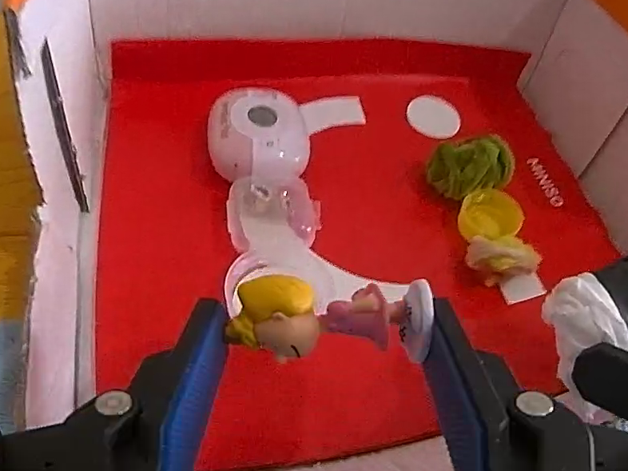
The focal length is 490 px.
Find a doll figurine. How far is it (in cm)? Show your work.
Location: (280, 322)
Opposite edges: (231, 319), (432, 319)
Size in the image = 432 - 231 = 201 px
Real size ≈ 4.8 cm
Distance from the camera = focal length · real size / size in the image = 490 · 4.8 / 201 = 11.7 cm
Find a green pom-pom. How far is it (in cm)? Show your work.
Location: (466, 167)
Opposite edges: (465, 141), (474, 190)
Size in the image = √((474 - 465)² + (190 - 141)²) = 50 px
Real size ≈ 2.4 cm
Distance from the camera = focal length · real size / size in the image = 490 · 2.4 / 50 = 23.5 cm
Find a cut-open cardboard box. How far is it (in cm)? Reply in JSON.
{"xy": [617, 84], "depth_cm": 23.5}
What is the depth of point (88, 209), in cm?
19.7
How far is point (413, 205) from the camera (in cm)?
23.1
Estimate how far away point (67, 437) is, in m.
0.064
